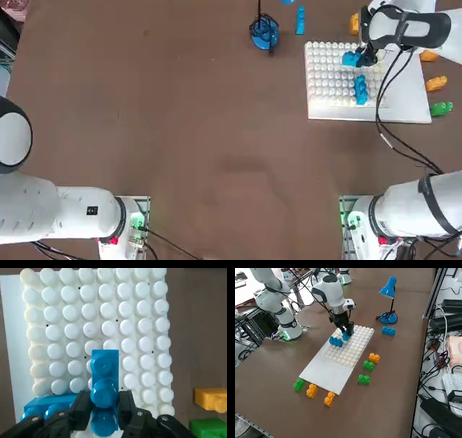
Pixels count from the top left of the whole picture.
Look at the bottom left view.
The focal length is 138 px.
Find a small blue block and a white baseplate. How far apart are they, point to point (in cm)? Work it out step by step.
Small blue block: at (104, 388), depth ≈ 12.0 cm
White baseplate: at (106, 313), depth ≈ 23.5 cm
Gap across the image ≈ 10.0 cm
Depth gap = 23.5 - 12.0 = 11.5 cm
Straight-line distance = √(gap across the image² + depth gap²) = √(10.0² + 11.5²) = 15.2 cm
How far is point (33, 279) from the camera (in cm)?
22.6
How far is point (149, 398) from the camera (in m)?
0.246
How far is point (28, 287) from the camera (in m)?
0.229
